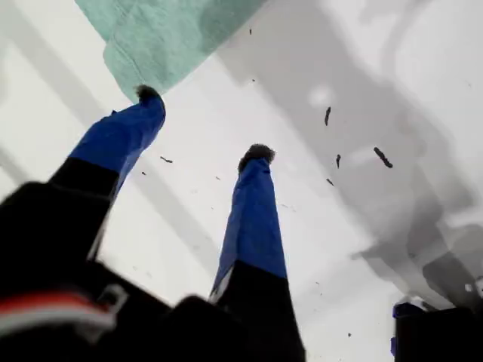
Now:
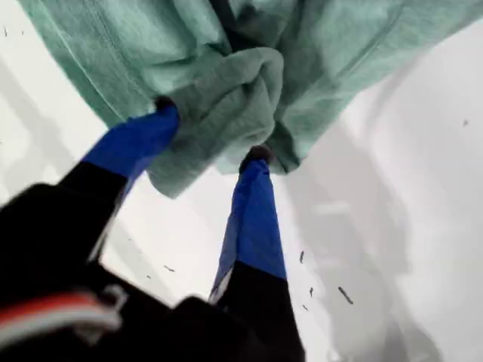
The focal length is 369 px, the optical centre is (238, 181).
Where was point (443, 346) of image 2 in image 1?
out of view
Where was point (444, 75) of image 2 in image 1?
out of view
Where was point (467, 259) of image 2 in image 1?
out of view
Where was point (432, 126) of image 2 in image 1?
out of view
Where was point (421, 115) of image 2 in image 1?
out of view
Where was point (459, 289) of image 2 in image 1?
out of view
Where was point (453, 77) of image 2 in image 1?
out of view
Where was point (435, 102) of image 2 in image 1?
out of view
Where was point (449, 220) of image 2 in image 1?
out of view
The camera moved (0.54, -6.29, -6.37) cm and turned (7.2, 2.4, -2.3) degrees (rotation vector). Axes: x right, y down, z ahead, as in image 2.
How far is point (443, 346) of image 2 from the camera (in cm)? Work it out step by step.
In image 1: out of view, so can't triangulate
Estimated depth ≈ 25.0 cm
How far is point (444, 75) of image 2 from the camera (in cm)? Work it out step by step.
In image 1: out of view, so can't triangulate
Estimated depth ≈ 18.3 cm
